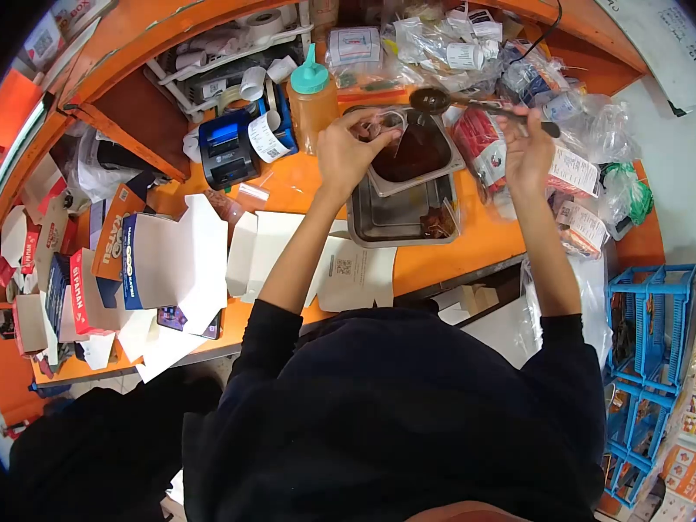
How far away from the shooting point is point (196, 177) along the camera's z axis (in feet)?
1.741

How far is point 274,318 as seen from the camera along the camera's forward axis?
335 millimetres

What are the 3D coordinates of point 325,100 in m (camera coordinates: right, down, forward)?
(-0.038, -0.249, 0.362)

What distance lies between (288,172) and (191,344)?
41.9 centimetres

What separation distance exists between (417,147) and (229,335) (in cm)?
52.9

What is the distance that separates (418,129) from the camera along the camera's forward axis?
46.3 centimetres

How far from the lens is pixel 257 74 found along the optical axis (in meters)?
0.423

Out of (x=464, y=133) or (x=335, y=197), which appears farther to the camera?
(x=464, y=133)

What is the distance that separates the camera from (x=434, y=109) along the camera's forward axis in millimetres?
324

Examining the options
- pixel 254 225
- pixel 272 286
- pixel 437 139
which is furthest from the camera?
pixel 254 225

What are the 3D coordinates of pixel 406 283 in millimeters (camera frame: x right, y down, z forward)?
(110, 42, 493)

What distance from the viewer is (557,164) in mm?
328

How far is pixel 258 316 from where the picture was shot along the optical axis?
13.05 inches

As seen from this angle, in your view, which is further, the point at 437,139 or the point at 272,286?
the point at 437,139

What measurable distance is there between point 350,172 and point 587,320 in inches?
26.06

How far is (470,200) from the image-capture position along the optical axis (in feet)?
1.729

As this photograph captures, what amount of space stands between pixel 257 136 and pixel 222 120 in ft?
0.328

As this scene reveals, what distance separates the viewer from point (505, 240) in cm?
52.9

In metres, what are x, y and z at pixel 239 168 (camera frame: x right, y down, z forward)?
(-0.224, -0.189, 0.494)

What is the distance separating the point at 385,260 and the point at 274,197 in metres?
0.262

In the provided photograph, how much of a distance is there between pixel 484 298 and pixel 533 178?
32.15 inches

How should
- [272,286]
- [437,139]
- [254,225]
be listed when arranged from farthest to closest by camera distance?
[254,225] → [437,139] → [272,286]

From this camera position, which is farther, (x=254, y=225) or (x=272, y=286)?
(x=254, y=225)
